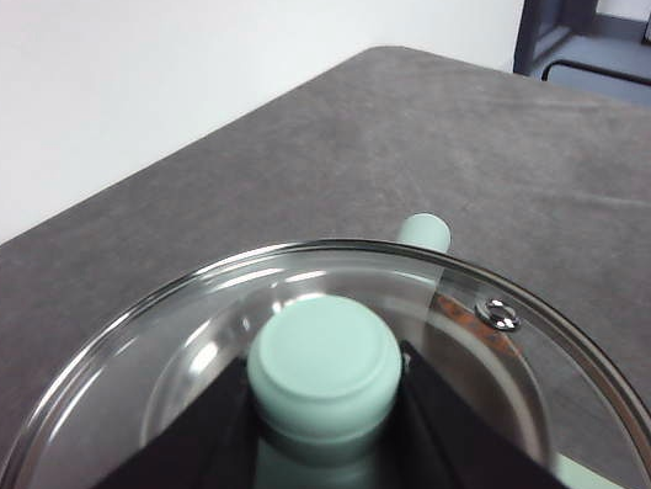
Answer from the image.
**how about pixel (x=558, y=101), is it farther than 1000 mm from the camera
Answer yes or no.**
No.

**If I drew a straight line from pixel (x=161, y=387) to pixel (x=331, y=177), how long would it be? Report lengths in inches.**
17.8 in.

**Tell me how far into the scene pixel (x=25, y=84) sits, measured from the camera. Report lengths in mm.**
485 mm.

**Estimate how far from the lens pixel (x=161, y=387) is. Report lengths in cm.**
16.5 cm.

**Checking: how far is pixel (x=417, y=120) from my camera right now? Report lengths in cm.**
69.4 cm.

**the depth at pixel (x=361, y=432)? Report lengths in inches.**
3.9 in.

